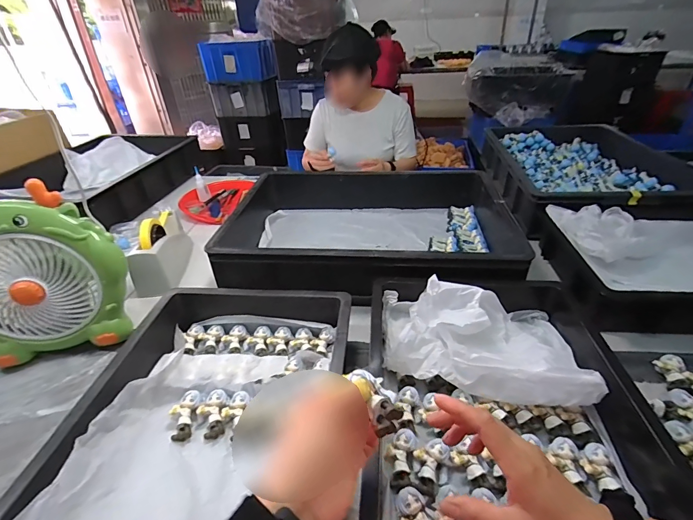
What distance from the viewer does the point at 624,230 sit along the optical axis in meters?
0.62

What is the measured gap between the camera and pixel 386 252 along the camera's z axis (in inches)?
24.11

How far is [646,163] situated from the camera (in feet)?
2.33

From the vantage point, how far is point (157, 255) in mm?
687

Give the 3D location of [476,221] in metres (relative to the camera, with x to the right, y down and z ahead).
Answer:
(0.301, -0.089, 0.817)

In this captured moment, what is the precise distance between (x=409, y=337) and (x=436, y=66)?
2.50 m

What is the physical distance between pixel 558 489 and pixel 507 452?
0.128 ft

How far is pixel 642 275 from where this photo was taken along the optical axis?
593 millimetres

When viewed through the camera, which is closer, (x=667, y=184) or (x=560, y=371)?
(x=560, y=371)

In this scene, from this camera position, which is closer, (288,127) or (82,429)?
(82,429)

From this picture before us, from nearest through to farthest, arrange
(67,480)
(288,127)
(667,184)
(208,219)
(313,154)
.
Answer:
(67,480), (667,184), (208,219), (313,154), (288,127)

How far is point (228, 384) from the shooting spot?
1.654 ft

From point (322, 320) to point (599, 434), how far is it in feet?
1.28

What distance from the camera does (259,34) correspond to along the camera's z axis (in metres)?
2.08

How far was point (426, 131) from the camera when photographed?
2.51m

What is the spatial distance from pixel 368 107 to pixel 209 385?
979 mm

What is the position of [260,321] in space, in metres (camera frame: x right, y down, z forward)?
(-0.146, 0.105, 0.599)

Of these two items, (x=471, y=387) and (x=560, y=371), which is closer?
(x=560, y=371)

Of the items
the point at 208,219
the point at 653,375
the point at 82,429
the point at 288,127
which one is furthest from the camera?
the point at 288,127

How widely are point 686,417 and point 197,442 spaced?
59.5 cm

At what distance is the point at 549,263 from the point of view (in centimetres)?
69.0

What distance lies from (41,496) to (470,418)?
0.41m

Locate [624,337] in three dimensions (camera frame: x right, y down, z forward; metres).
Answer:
(0.420, 0.117, 0.533)
